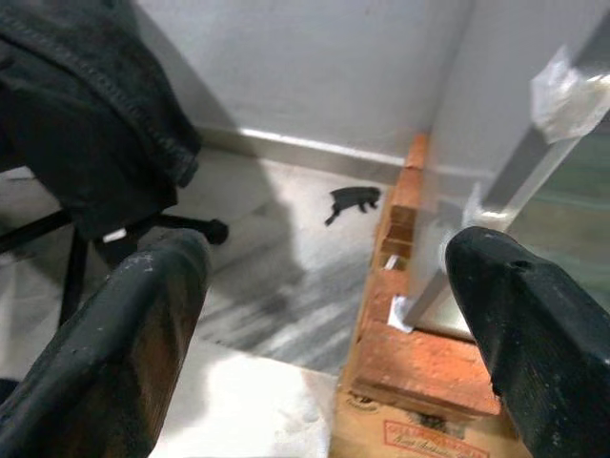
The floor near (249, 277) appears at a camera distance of 845mm.
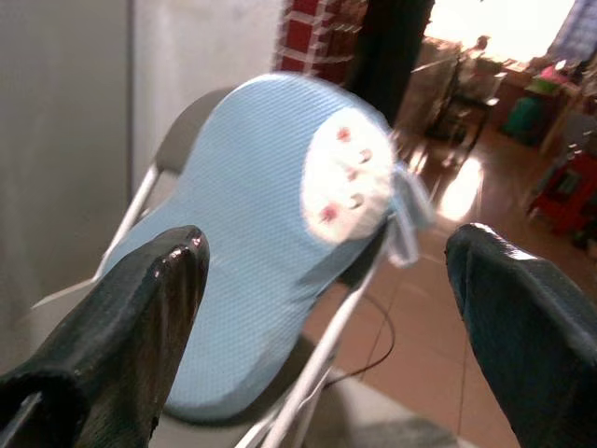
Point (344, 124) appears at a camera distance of 460mm.
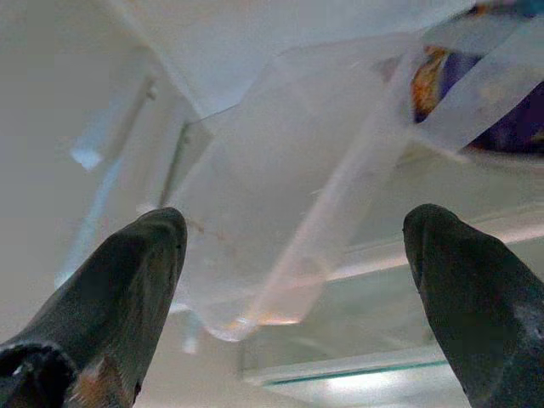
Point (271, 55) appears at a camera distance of 335mm.
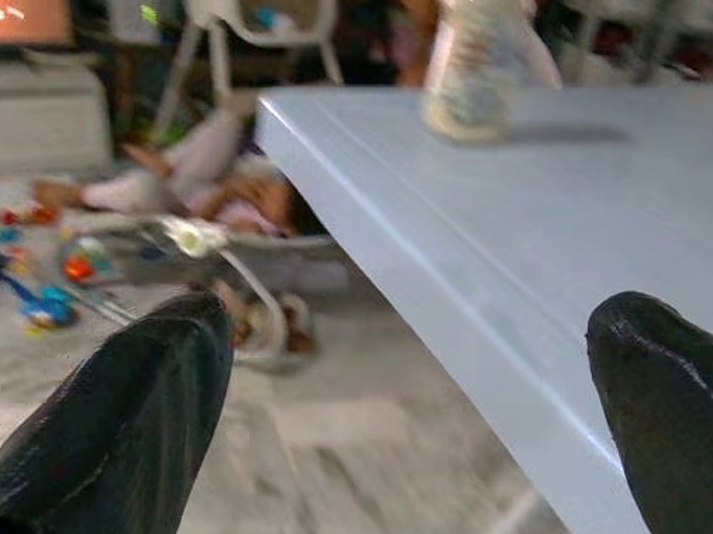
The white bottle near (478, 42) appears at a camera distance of 370mm.
